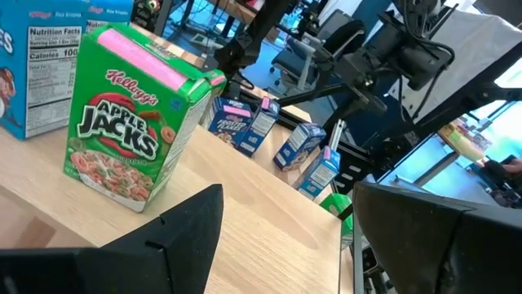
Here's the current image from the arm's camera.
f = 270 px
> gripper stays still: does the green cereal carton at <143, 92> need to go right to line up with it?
Yes.
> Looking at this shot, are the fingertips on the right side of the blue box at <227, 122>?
Yes.
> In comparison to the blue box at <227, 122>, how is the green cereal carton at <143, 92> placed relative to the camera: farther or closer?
Closer.
